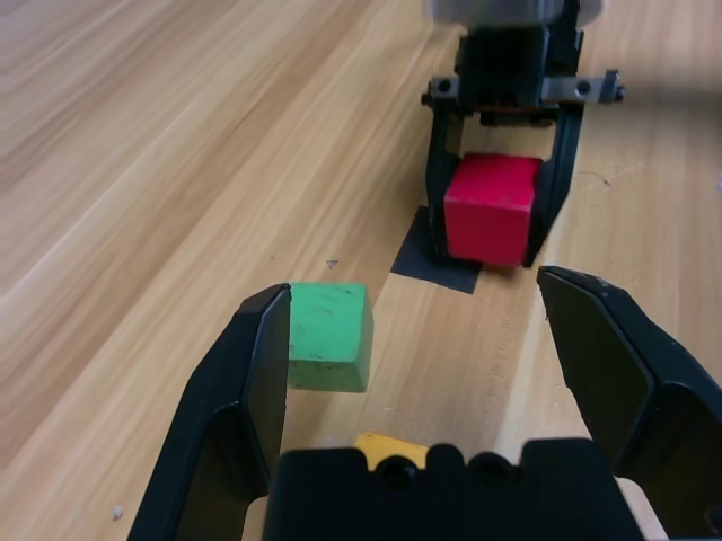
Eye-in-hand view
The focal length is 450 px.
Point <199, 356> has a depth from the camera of 24.2 cm.
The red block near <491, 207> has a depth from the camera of 20.9 cm.
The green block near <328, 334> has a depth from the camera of 20.1 cm.
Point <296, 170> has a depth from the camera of 31.7 cm.
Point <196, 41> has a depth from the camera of 43.0 cm.
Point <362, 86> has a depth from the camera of 36.4 cm.
